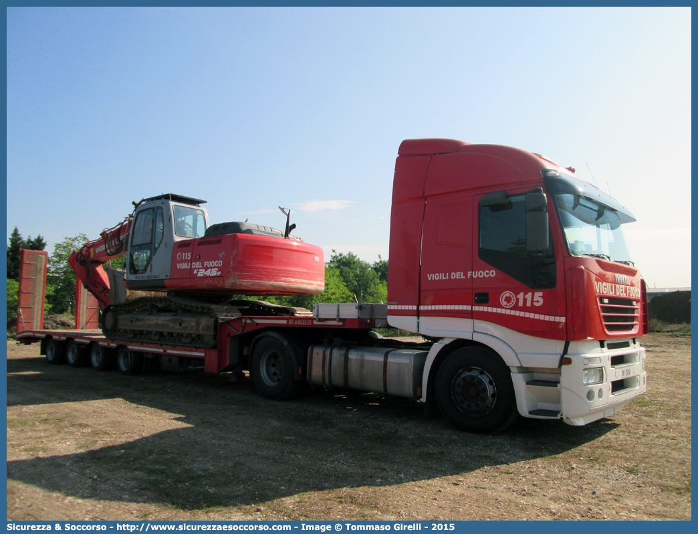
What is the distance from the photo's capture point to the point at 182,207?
1167 cm

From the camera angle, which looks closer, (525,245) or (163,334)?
(525,245)

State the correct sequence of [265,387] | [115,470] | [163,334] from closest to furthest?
[115,470], [265,387], [163,334]

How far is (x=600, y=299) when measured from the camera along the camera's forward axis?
19.7ft

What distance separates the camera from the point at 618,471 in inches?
209

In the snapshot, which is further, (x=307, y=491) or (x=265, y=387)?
(x=265, y=387)

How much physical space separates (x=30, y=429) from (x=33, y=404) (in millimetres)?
2079

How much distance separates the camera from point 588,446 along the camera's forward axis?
621cm

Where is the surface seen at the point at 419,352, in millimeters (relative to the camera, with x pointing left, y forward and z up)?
(-1089, 7520, -1316)

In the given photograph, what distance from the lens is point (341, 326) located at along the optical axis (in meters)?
8.25

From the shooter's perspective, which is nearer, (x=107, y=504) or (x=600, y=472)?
(x=107, y=504)

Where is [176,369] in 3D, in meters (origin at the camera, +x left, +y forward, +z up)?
(4.01, 11.31, -2.37)

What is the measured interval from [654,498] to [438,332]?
10.2ft

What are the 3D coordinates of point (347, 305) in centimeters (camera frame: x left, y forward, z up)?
(3, 826, -65)

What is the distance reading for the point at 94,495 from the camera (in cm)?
451

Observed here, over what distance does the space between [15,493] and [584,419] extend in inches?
240

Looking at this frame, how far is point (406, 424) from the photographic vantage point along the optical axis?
729 cm

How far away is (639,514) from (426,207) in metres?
4.53

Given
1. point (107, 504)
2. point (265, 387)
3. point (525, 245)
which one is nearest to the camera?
point (107, 504)

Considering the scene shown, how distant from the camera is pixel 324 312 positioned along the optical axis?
8.50m

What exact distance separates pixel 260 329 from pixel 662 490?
6925 millimetres

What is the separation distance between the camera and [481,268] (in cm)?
659

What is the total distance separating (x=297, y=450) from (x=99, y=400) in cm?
511
